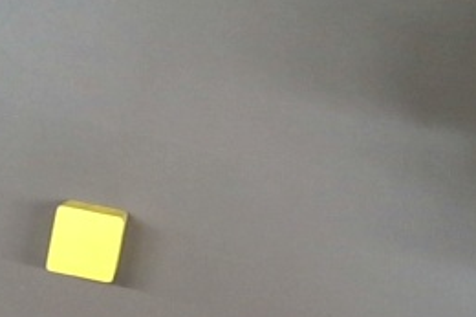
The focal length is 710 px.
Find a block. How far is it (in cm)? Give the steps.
Location: (86, 242)
Edges: (47, 234), (123, 248)
Span in pixels = √((123 − 47)² + (248 − 234)²) = 77 px
True span ≈ 5.6 cm
Distance from the camera = focal length × true span ÷ span in pixels = 710 × 5.6 ÷ 77 = 51.6 cm
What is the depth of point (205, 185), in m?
0.563
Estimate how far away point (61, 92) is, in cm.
55.7
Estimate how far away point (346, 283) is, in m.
0.569
